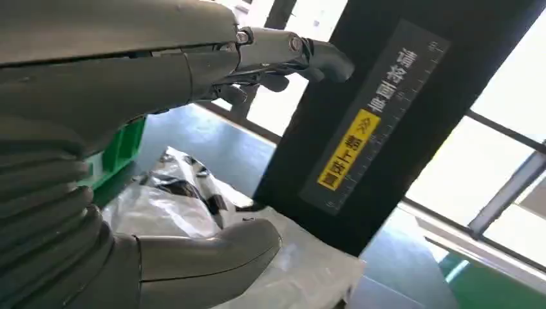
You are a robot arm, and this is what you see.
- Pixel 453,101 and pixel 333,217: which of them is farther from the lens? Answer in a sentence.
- Pixel 333,217 is the more distant one.
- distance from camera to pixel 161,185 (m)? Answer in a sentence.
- The depth is 0.25 metres.
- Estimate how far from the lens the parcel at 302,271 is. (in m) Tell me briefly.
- Maybe 0.25 metres.
